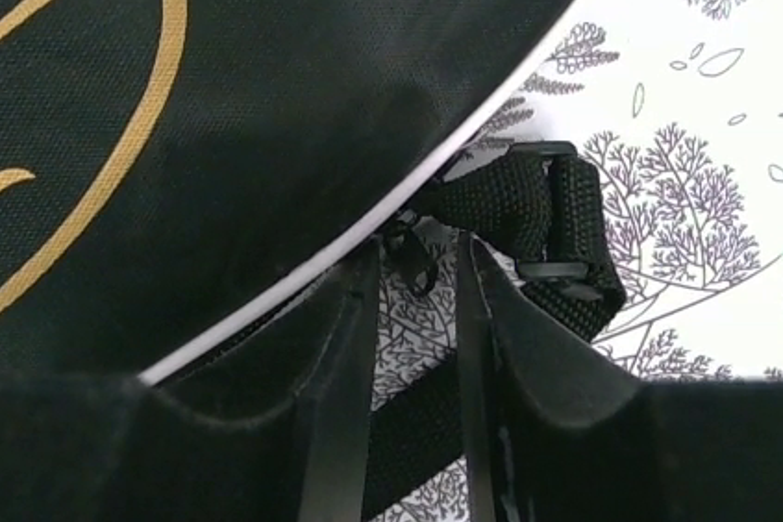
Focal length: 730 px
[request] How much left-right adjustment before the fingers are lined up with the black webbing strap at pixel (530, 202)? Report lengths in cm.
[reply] Best guess: 2.4 cm to the right.
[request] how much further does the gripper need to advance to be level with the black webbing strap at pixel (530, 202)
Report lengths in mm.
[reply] Approximately 10 mm.
